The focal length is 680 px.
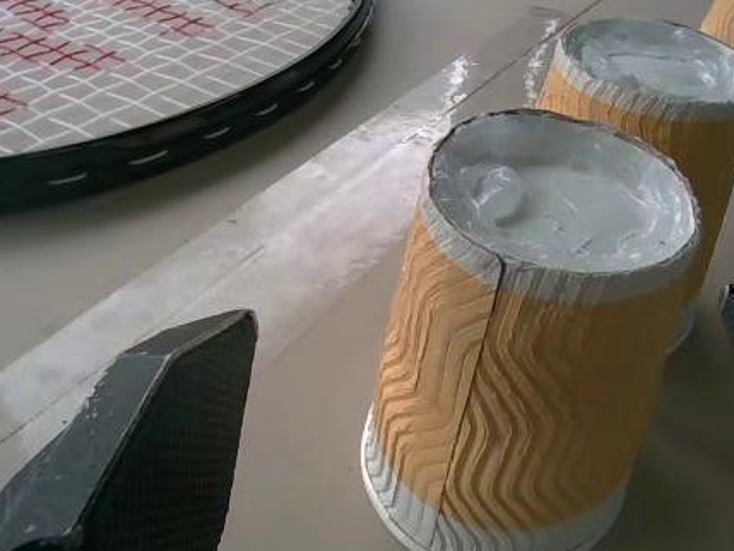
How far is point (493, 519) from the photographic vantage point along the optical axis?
143mm

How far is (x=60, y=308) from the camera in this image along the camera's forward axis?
21.6 centimetres

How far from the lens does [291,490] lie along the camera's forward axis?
17.0 centimetres

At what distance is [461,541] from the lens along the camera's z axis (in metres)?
0.151

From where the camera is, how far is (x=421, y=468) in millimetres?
148

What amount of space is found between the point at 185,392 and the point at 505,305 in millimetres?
59

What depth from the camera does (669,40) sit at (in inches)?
7.04

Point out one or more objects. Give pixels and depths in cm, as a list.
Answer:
- tennis racket (88, 48): 33.6 cm

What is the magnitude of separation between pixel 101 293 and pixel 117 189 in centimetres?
5.7

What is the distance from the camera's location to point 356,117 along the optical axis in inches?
12.20

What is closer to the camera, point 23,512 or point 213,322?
point 23,512

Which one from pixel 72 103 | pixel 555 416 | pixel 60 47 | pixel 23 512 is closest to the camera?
pixel 23 512

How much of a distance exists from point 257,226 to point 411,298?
4.96 inches

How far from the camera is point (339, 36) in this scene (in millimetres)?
333

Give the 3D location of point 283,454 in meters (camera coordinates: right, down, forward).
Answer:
(-0.022, 0.047, 0.178)

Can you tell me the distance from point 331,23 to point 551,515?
0.965 feet

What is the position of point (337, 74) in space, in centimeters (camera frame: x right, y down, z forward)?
(-1.4, -9.9, 33.6)

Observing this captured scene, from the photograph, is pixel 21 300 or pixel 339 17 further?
pixel 339 17
